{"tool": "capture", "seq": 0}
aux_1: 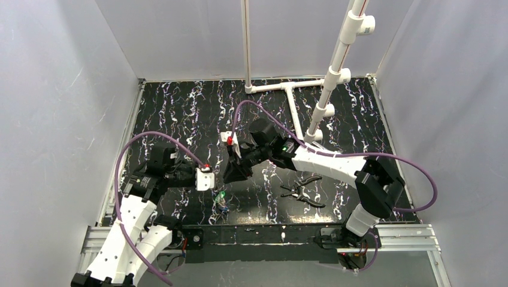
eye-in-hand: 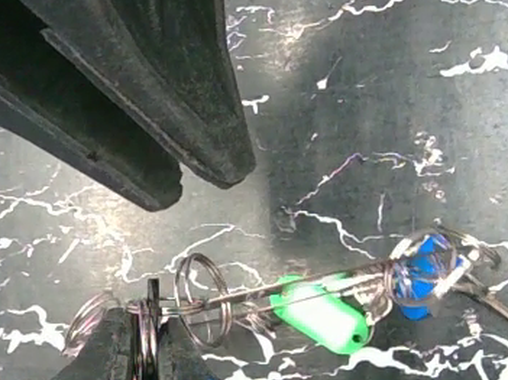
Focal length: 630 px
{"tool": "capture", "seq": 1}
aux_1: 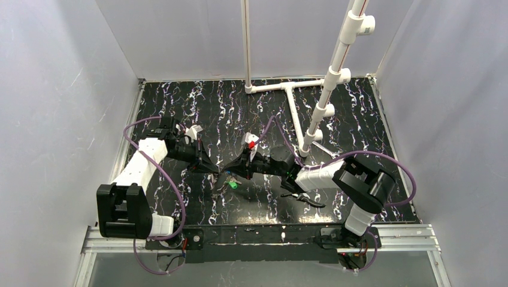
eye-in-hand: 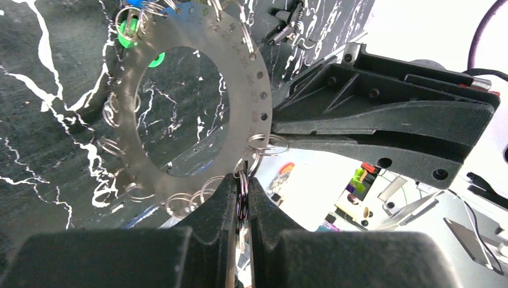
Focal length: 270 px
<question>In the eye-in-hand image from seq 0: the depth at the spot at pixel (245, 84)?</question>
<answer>12.8 inches</answer>
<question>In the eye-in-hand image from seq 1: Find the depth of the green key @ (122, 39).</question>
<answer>7.7 inches</answer>
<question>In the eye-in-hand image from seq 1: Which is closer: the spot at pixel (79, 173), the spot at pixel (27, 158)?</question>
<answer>the spot at pixel (27, 158)</answer>
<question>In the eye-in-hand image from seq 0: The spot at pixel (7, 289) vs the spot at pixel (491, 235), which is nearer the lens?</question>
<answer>the spot at pixel (491, 235)</answer>
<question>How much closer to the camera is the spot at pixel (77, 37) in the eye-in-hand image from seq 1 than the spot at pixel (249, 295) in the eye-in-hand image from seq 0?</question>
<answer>5.2 inches</answer>
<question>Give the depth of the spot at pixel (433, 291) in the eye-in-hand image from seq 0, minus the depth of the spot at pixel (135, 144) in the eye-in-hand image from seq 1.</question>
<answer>1.6 inches</answer>
